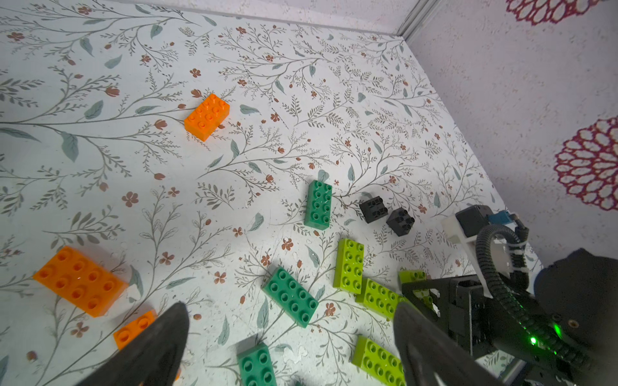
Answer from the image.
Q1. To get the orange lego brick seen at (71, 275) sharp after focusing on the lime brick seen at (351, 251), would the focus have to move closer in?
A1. Yes

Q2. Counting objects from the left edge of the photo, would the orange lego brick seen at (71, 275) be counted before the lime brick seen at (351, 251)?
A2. Yes

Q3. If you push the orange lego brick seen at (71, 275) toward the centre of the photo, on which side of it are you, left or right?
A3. Left

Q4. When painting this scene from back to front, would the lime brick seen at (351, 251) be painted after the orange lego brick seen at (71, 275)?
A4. No

